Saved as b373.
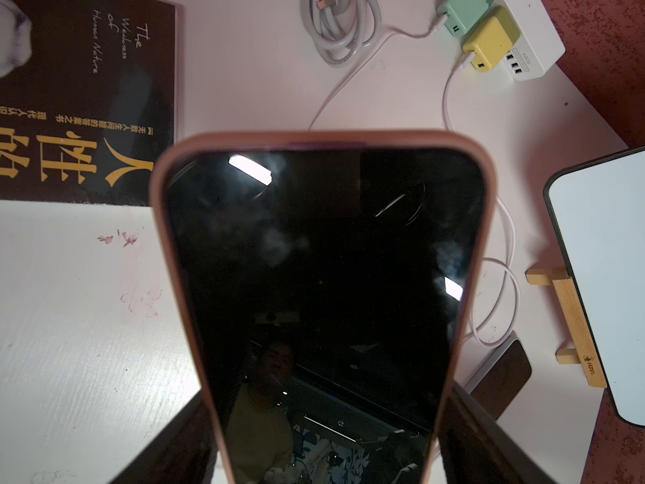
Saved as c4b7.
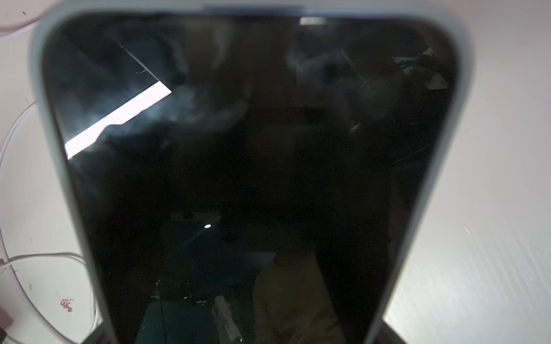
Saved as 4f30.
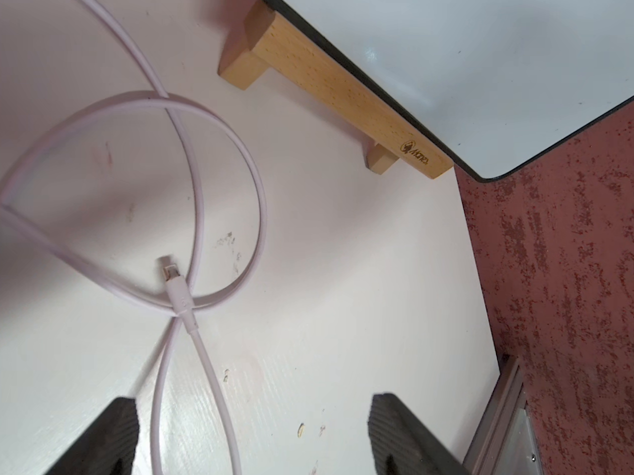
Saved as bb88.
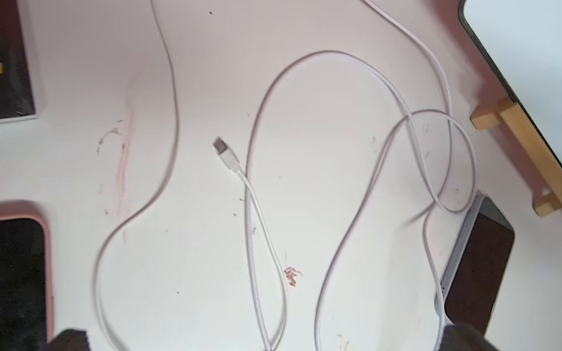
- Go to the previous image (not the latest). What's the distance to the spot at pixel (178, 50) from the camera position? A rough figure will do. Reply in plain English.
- It's roughly 175 mm from the lens.
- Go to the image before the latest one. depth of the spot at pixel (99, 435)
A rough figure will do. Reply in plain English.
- Estimated at 71 mm.
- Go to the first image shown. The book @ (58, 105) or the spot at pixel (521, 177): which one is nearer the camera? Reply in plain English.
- It looks like the book @ (58, 105) is nearer.
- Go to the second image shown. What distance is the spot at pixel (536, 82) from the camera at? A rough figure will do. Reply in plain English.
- 224 mm, roughly.
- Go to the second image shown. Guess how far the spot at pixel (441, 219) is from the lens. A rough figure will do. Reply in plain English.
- About 235 mm from the camera.
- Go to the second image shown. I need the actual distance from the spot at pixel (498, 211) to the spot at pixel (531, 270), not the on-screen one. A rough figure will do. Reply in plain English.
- About 41 mm apart.
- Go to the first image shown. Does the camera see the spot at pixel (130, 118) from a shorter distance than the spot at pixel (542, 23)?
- yes
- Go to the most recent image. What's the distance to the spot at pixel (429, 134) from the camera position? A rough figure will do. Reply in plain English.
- 431 mm from the camera.
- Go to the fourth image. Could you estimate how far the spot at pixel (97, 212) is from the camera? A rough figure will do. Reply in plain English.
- About 248 mm from the camera.
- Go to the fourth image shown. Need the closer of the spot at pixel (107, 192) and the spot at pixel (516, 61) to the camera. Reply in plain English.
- Closer: the spot at pixel (107, 192)
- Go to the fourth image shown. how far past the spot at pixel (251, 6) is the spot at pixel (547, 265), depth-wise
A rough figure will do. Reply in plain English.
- The spot at pixel (547, 265) is farther by 206 mm.
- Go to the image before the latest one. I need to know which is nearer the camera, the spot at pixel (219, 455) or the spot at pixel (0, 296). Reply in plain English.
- The closer one is the spot at pixel (0, 296).
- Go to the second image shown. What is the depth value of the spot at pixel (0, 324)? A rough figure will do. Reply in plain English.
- Roughly 305 mm.
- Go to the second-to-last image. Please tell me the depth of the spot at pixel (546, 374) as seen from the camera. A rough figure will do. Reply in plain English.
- Maybe 569 mm.
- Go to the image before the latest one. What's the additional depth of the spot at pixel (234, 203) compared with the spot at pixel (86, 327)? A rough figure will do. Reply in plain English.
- About 64 mm further away.
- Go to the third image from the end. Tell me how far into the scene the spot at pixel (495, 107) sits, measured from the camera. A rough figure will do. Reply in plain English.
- Its depth is about 228 mm.
